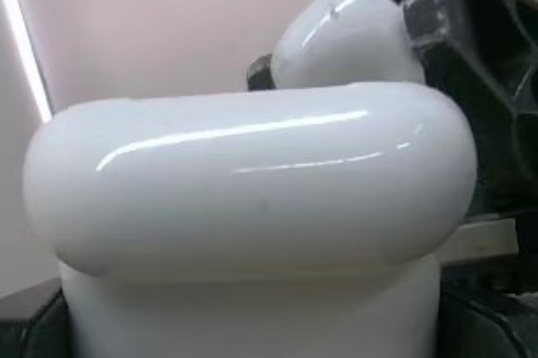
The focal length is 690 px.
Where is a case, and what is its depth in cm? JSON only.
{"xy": [255, 269], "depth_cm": 7.8}
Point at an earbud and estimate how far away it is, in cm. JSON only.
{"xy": [348, 35], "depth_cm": 10.5}
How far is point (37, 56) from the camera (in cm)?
112.3
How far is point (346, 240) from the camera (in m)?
0.074
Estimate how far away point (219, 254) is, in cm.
7.6
